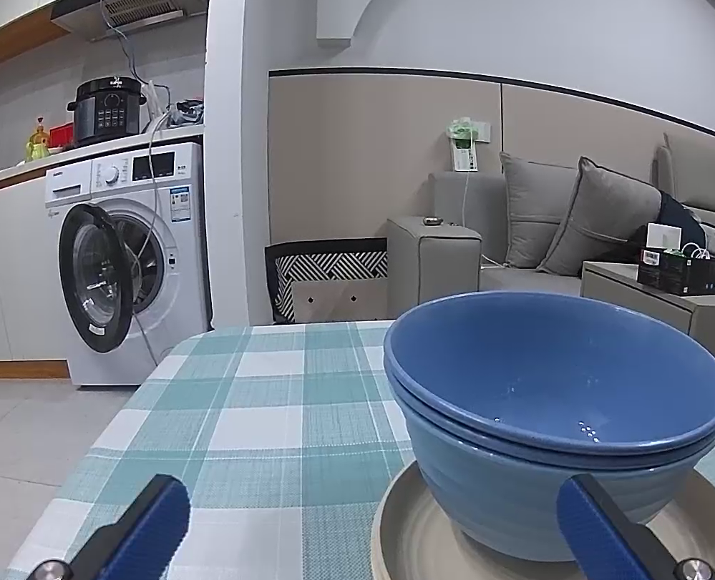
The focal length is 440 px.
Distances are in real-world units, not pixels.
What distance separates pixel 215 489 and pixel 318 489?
0.239 feet

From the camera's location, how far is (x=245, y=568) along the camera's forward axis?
0.649 ft

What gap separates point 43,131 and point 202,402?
7.021 ft

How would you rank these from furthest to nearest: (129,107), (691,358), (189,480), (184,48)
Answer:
(184,48)
(129,107)
(189,480)
(691,358)

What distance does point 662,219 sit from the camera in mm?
1381

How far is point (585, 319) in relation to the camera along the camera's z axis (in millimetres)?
249

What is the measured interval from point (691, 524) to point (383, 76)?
1.961m

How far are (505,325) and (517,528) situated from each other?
14.2 cm

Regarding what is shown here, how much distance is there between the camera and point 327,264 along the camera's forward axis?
194.9 centimetres

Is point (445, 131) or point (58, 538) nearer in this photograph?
point (58, 538)

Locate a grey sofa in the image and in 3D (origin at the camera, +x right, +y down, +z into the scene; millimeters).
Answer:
(473,203), at (479, -371, 1775)

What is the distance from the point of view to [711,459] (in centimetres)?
25.9

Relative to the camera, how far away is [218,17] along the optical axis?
1.231 m

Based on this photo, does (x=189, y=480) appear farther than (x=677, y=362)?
Yes

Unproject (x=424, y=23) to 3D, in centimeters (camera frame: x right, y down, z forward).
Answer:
(29.3, -126.9, 177.9)

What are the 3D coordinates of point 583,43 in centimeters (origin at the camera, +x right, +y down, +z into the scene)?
(112.3, -131.6, 178.4)

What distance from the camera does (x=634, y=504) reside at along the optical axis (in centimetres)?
11.7

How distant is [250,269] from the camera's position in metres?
1.515

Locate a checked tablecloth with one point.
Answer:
(270, 446)
